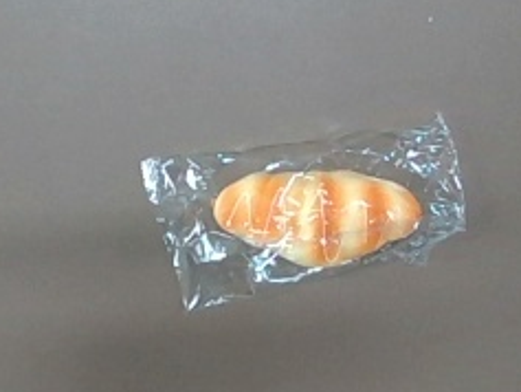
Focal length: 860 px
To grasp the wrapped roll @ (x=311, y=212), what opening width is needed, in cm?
Best guess: 8.8 cm.
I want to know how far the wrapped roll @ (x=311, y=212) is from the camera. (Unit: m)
0.556 m from the camera.
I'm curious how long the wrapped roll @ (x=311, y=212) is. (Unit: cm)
close to 20.1 cm
